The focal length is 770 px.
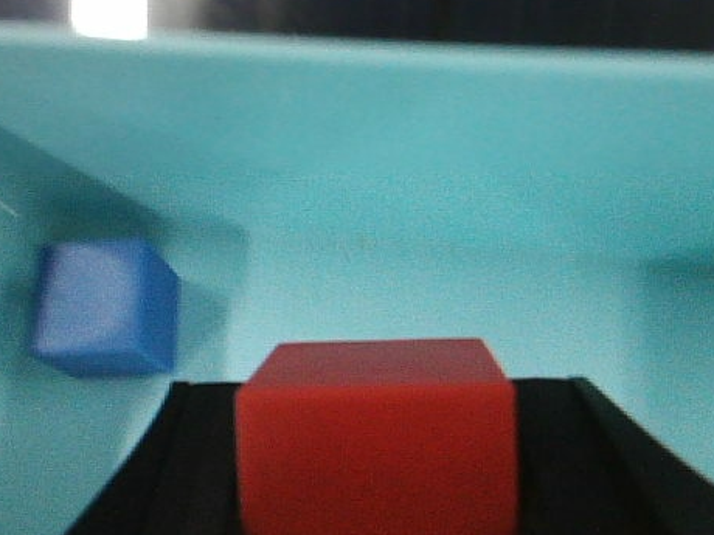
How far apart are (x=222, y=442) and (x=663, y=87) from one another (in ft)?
0.43

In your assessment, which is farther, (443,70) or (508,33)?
(508,33)

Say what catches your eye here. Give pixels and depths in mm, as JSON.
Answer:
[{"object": "red cube", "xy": [376, 498], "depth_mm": 89}, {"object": "blue cube", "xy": [104, 307], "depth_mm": 230}]

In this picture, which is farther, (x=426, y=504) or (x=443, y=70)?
(x=443, y=70)

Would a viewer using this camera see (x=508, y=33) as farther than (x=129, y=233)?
Yes

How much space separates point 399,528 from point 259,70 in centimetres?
12.2

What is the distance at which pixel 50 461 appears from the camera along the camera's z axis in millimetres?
252

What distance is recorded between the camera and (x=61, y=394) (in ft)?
0.85

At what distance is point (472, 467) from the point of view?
88mm

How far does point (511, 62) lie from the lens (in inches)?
6.72

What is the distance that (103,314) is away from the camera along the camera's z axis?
23.0 centimetres

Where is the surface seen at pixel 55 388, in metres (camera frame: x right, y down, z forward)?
(-0.099, 0.040, 0.259)

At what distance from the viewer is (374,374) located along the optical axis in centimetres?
9.3

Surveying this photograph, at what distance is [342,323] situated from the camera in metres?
0.26

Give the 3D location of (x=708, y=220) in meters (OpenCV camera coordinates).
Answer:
(0.106, -0.014, 0.228)

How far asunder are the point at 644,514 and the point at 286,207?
0.611 ft

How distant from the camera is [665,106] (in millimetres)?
177

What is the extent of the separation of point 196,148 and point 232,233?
5.5 centimetres
